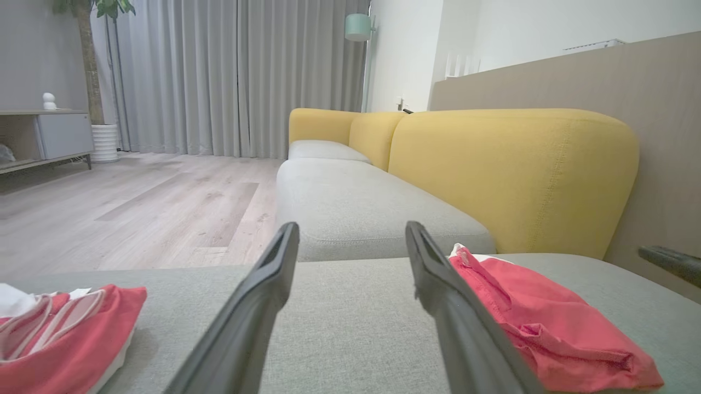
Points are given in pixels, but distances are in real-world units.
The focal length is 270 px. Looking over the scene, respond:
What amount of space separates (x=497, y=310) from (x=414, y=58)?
2.23 meters

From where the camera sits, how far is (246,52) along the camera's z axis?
3.17m

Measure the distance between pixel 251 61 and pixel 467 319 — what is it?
383.6cm

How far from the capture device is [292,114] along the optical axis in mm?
2830

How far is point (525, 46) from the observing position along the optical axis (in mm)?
1369

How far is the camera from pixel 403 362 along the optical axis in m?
0.24

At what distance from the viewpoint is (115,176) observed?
212.2 centimetres

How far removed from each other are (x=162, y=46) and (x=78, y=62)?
852 millimetres

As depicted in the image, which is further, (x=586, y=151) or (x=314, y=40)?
(x=314, y=40)

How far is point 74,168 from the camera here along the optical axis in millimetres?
2242

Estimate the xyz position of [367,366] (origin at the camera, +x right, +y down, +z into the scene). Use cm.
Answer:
(1.5, 14.2, 23.8)

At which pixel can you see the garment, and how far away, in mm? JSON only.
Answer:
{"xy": [547, 323], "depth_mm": 232}

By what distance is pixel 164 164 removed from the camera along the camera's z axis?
271.5 cm

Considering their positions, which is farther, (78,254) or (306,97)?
(306,97)

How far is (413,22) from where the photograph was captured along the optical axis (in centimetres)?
205.5

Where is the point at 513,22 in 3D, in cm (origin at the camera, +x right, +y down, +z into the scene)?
(90.7, -103.9, 143.7)

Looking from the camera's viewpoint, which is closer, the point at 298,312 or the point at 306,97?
the point at 298,312

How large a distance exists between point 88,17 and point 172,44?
0.82 metres
